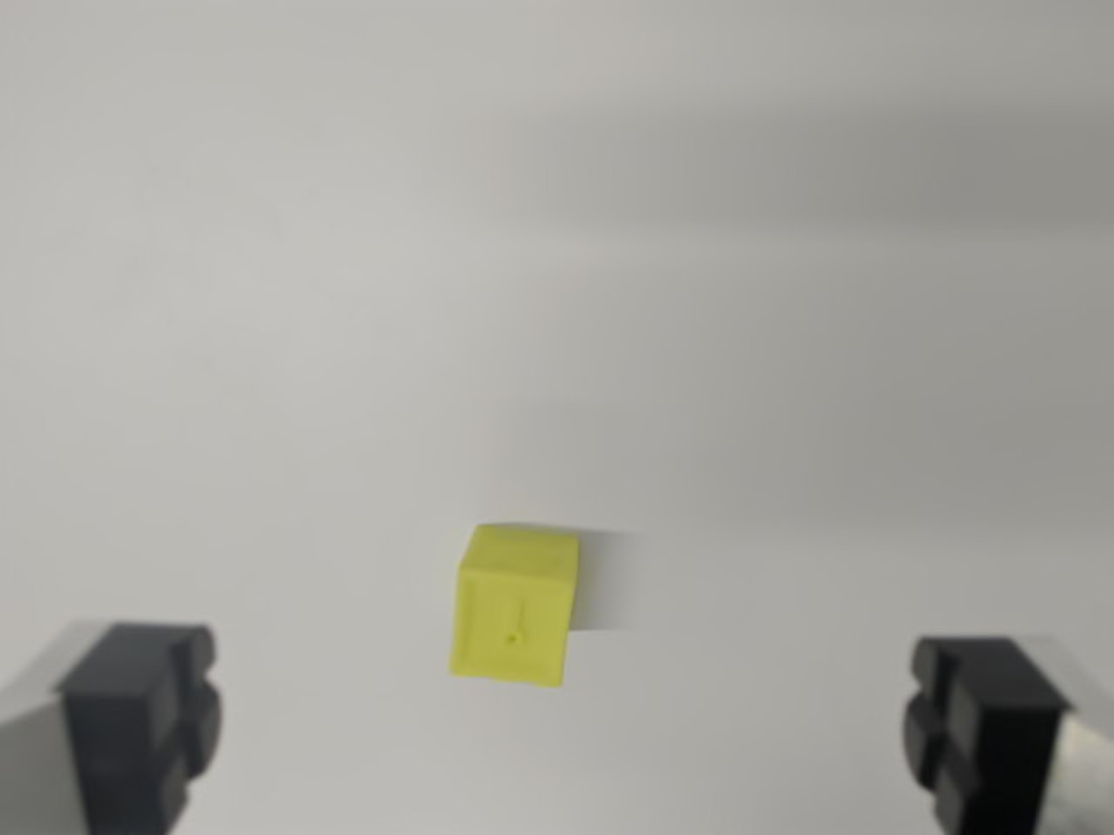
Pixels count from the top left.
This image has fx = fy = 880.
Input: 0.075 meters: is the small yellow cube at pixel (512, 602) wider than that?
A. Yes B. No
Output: B
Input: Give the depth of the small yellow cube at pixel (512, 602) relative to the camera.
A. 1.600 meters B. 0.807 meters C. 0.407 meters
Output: C
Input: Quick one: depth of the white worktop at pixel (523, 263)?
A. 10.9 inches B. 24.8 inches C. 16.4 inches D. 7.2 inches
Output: C
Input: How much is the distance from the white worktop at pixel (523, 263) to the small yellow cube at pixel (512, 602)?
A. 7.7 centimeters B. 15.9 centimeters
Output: B
